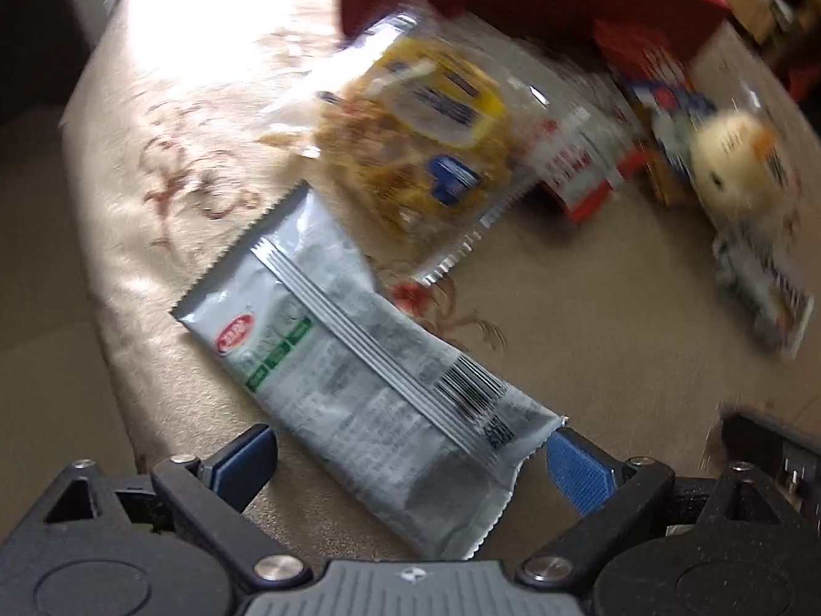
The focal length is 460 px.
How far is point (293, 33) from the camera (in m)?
0.217
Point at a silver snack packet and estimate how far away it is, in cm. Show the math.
Position in the image: (407, 421)
Opposite edges: (307, 447), (419, 326)
Apparent span = √((419 - 307)² + (447 - 326)²) = 165 px
Physical span ≈ 5.4 cm
Distance from the camera = focal length × physical span / apparent span = 460 × 5.4 / 165 = 15.1 cm
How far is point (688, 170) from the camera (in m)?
0.192
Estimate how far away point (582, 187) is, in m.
0.182
